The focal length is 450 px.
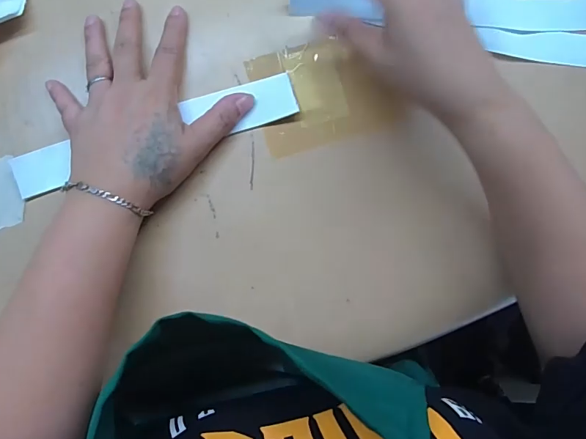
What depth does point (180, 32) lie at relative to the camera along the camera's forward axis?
0.288 metres

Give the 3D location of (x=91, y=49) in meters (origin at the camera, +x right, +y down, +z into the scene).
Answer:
(-0.137, -0.121, 0.278)

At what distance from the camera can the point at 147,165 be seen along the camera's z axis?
25.7 centimetres

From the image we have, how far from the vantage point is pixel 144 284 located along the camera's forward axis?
292 mm

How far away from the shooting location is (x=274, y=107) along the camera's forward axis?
0.967 feet

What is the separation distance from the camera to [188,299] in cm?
29.5

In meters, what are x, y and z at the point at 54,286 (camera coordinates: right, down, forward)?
(-0.128, 0.036, 0.218)

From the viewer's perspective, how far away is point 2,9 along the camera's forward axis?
0.268m

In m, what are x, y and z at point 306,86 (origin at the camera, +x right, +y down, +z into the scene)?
(0.011, -0.091, 0.302)

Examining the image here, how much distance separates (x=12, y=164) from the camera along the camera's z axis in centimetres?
27.6

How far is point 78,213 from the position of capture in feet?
0.776

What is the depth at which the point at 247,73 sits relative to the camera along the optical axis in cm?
30.0
